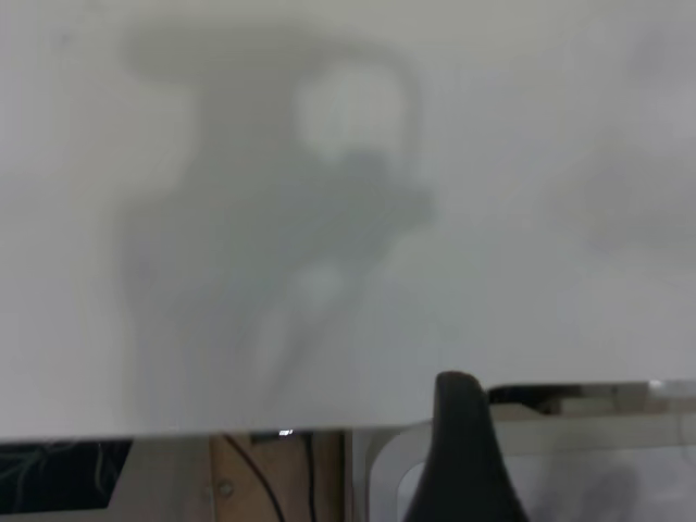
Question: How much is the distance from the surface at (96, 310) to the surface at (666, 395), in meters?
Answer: About 0.343 m.

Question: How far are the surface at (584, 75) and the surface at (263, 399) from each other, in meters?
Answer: About 0.256 m.

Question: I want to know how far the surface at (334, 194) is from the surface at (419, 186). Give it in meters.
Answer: About 0.048 m.

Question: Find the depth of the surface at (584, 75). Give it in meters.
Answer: About 0.367 m.

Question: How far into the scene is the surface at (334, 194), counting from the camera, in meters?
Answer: About 0.367 m.

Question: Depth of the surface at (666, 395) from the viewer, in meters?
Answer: About 0.418 m.

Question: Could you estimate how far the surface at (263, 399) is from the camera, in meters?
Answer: About 0.390 m.

